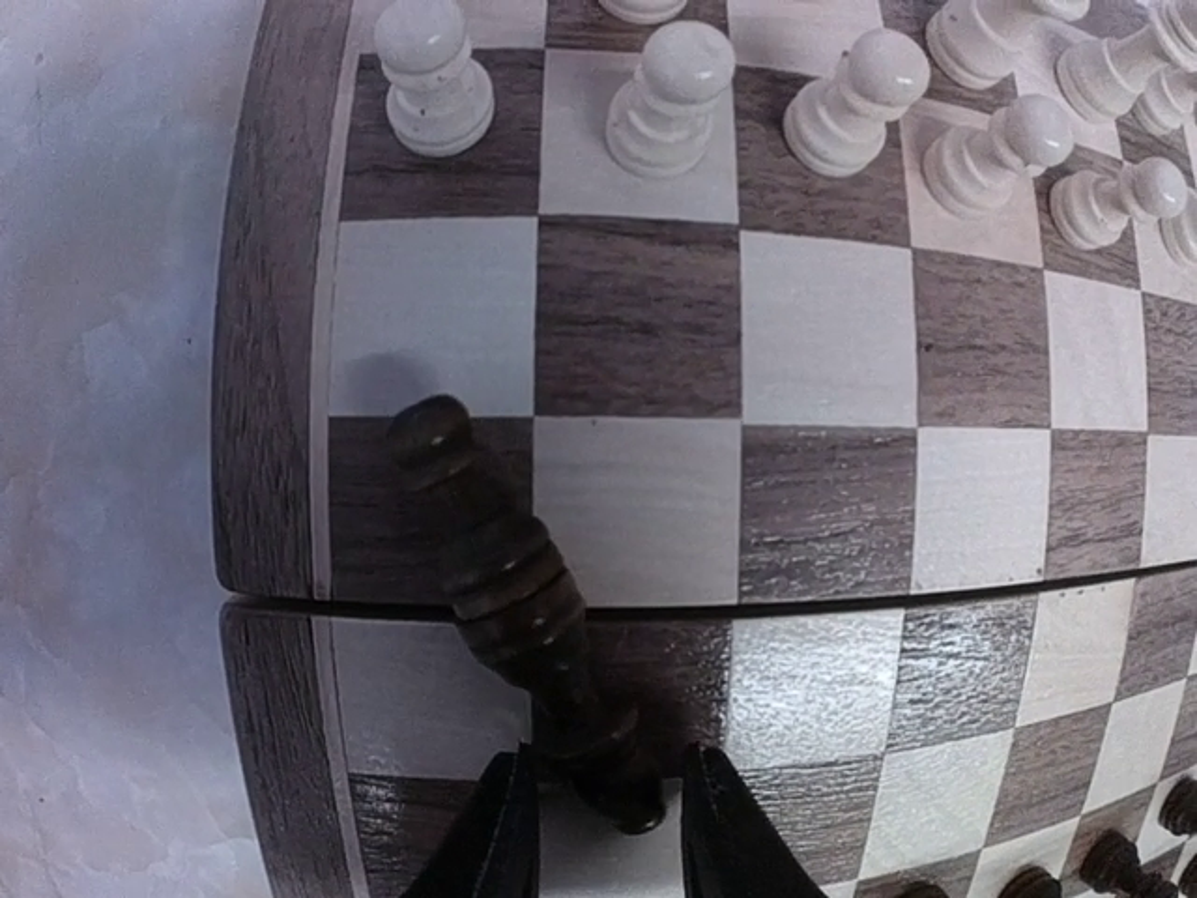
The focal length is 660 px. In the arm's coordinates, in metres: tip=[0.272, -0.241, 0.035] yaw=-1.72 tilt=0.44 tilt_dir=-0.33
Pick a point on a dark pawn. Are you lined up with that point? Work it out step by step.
Dark pawn: pixel (1098, 874)
Where the gripper would land: (608, 776)
Offset right in the picture ≈ 0.119 m
Offset up in the picture ≈ -0.055 m
Picture right, in the arm's axes = (cos(yaw), sin(yaw)) = (cos(-1.72), sin(-1.72)) = (-0.149, -0.989)
Picture up, in the arm's axes = (-sin(yaw), cos(yaw)) = (0.989, -0.149)
Move = offset right × picture right + offset up × picture up = 0.119 × (-0.149, -0.989) + (-0.055) × (0.989, -0.149) = (-0.072, -0.109) m
Target = tip + move = (0.272, -0.241) + (-0.072, -0.109) = (0.200, -0.350) m
Length of the move = √((-0.072)² + (-0.109)²) = 0.131 m
Lined up (within 0.02 m)? 0.131 ≥ 0.02, so no
